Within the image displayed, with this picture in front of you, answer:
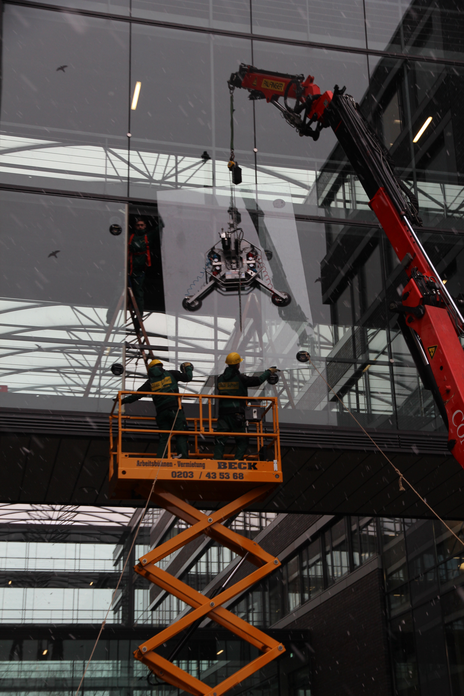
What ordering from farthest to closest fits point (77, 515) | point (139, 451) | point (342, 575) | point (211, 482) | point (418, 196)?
point (77, 515)
point (342, 575)
point (418, 196)
point (139, 451)
point (211, 482)

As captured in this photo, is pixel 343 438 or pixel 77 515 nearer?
pixel 343 438

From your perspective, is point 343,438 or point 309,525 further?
point 309,525

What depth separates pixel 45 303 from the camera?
1608 centimetres

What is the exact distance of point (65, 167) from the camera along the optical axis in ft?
58.0

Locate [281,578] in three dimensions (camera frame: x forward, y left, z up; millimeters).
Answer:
(35125, -2227, -10383)

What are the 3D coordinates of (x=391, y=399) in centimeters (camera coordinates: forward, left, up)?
(1662, -341, -111)

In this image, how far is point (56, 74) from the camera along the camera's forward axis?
18453 mm

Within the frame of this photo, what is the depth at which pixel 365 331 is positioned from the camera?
1738 centimetres

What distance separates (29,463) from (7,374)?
1918 mm

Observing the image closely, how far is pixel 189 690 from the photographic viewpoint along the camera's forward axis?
1216 centimetres

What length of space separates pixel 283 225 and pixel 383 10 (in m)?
7.64

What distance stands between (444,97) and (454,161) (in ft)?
6.56

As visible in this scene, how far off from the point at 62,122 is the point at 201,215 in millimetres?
3928

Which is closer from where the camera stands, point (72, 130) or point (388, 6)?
point (72, 130)

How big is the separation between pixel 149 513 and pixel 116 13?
35766 mm

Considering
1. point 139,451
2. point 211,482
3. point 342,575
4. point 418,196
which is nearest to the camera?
point 211,482

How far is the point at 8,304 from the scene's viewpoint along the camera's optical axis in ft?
51.8

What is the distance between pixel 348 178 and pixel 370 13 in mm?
5567

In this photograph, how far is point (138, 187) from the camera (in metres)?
17.8

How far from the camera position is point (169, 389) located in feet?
45.4

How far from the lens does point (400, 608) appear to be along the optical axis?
24484 mm

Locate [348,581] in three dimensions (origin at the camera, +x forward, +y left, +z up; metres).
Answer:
(27.72, -4.16, -8.31)
